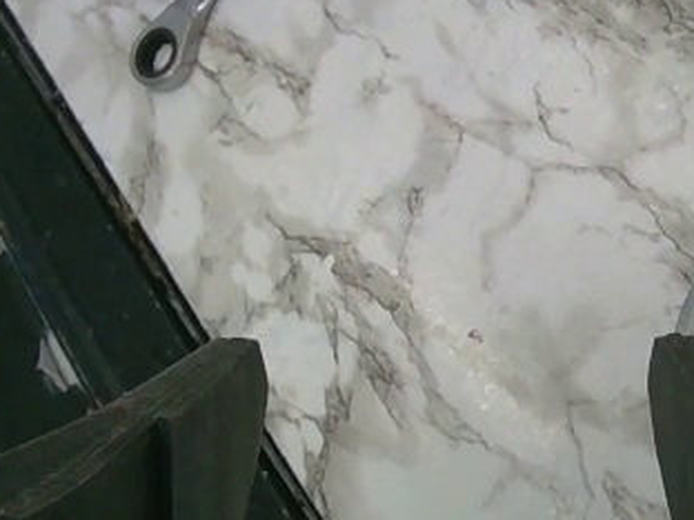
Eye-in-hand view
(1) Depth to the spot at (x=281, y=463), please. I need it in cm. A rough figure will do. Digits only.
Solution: 41
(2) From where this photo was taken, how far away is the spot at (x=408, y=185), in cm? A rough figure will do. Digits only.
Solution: 40
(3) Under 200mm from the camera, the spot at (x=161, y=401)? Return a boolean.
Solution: true
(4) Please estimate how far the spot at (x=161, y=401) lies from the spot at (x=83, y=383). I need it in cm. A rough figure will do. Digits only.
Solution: 38
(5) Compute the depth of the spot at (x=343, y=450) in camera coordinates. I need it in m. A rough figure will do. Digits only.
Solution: 0.40
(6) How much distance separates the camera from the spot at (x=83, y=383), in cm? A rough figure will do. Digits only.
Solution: 48
